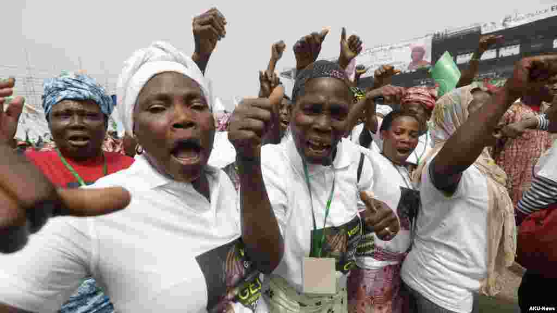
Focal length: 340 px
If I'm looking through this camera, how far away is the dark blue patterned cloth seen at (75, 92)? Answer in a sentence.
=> Seen from the camera, the dark blue patterned cloth seen at (75, 92) lies at a depth of 46.3 inches.
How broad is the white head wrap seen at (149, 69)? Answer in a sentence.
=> The estimated width of the white head wrap seen at (149, 69) is 9.2 inches.
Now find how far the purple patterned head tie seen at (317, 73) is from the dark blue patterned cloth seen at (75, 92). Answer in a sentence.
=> Going straight from the dark blue patterned cloth seen at (75, 92) to the purple patterned head tie seen at (317, 73) covers 33.2 inches.
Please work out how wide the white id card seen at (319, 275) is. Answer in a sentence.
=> The span of the white id card seen at (319, 275) from edge to edge is 4.3 inches.
